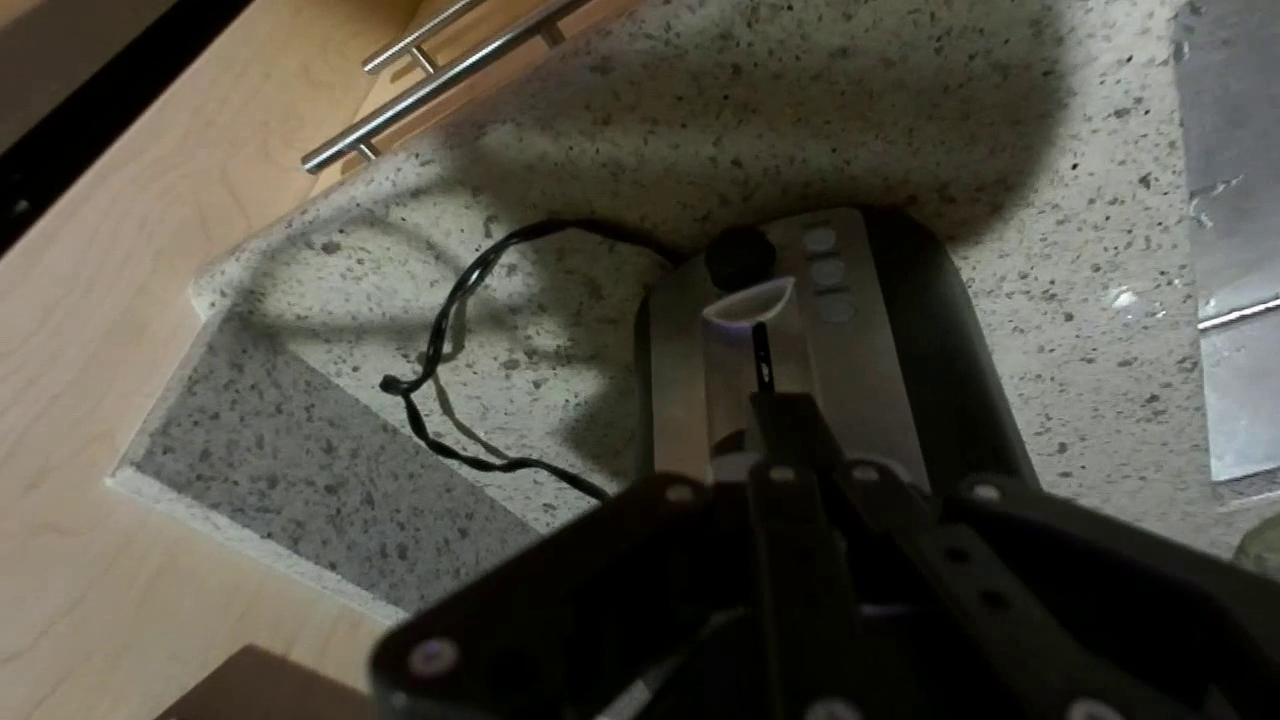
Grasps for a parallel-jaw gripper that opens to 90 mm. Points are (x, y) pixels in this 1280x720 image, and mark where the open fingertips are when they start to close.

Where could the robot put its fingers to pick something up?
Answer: [[477, 215], [511, 266]]

